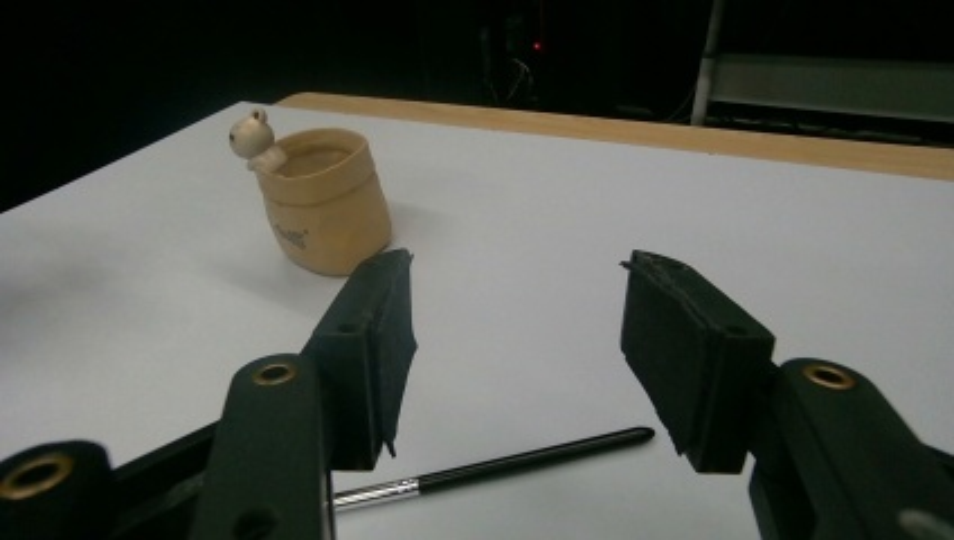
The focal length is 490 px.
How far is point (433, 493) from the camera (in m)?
0.204
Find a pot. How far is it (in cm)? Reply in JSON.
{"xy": [327, 203], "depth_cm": 29.5}
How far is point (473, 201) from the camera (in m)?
0.385
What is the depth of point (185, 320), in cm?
31.6
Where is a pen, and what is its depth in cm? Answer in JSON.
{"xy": [507, 466], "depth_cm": 20.5}
